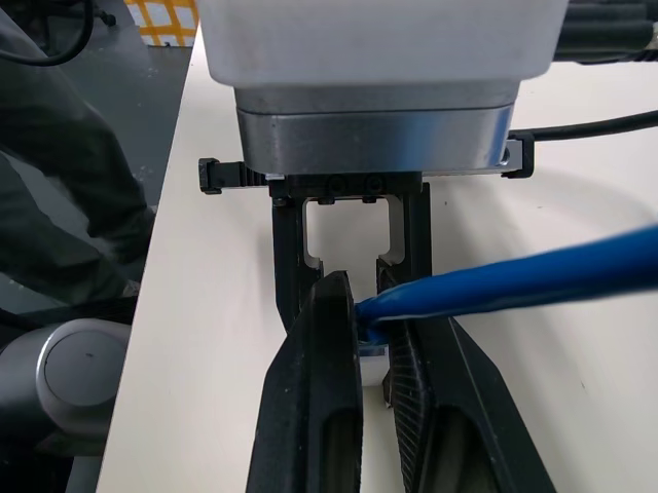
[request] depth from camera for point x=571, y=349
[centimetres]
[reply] Roughly 16.4cm
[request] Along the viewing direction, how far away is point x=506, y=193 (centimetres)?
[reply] Roughly 20.7cm
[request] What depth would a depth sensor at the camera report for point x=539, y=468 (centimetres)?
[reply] Roughly 5.4cm
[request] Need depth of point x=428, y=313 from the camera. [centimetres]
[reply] Roughly 6.5cm
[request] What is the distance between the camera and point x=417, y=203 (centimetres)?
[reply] Roughly 12.0cm
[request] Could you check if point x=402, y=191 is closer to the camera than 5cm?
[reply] No
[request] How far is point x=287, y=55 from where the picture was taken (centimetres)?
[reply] Roughly 6.4cm
